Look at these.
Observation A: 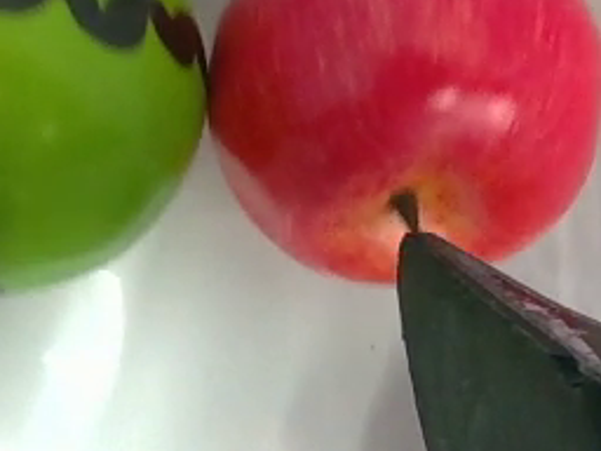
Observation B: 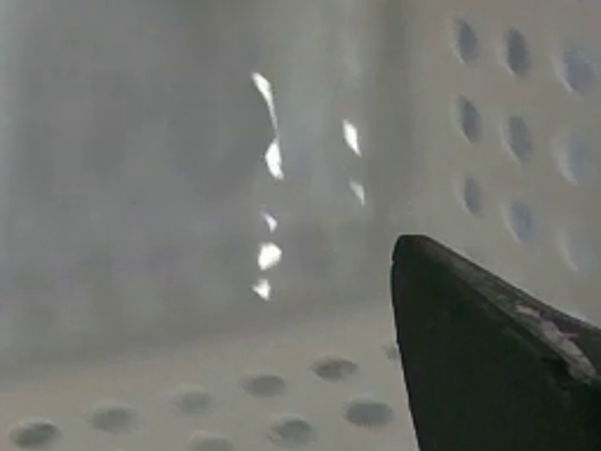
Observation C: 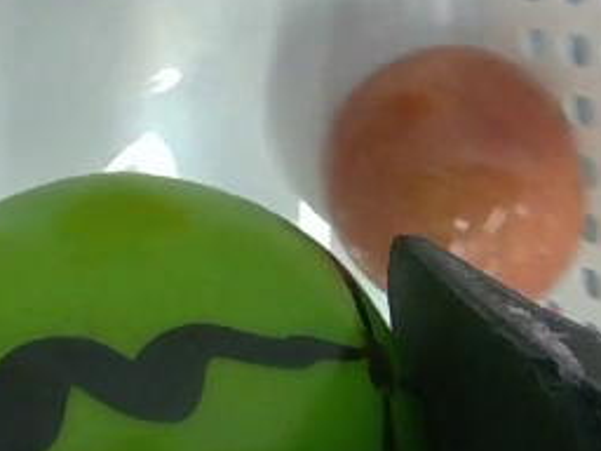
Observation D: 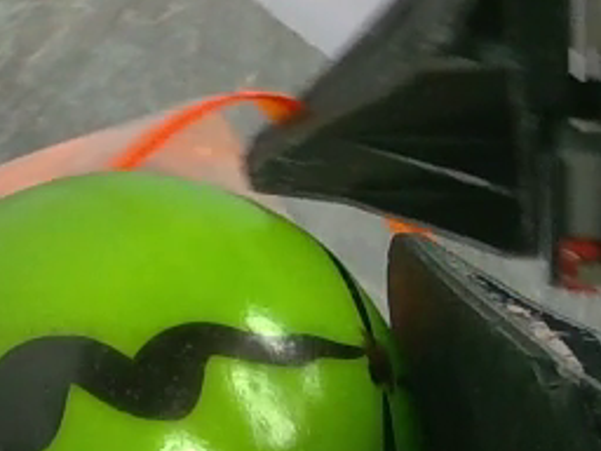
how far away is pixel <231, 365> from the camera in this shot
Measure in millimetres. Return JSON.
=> {"estimate_mm": 101}
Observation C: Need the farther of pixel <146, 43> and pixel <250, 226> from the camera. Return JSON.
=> {"estimate": "pixel <146, 43>"}
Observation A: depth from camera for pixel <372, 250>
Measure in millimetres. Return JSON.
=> {"estimate_mm": 177}
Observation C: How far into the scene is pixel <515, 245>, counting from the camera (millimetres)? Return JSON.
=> {"estimate_mm": 210}
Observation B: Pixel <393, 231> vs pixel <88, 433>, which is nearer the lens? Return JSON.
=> {"estimate": "pixel <88, 433>"}
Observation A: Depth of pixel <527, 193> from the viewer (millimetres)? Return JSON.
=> {"estimate_mm": 173}
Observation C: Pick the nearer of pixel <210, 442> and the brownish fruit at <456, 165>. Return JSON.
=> {"estimate": "pixel <210, 442>"}
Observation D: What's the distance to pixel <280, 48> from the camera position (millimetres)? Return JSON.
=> {"estimate_mm": 721}
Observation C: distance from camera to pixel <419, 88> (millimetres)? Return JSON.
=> {"estimate_mm": 209}
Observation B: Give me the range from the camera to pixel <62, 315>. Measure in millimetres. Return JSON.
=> {"estimate_mm": 187}
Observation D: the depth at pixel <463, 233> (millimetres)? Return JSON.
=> {"estimate_mm": 249}
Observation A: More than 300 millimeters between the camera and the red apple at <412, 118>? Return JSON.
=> {"estimate": false}
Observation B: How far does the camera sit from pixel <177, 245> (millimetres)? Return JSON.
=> {"estimate_mm": 190}
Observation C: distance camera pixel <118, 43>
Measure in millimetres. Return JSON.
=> {"estimate_mm": 224}
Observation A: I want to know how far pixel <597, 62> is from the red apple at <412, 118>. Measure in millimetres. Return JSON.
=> {"estimate_mm": 40}
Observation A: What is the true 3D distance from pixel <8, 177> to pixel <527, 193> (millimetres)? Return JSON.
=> {"estimate_mm": 92}
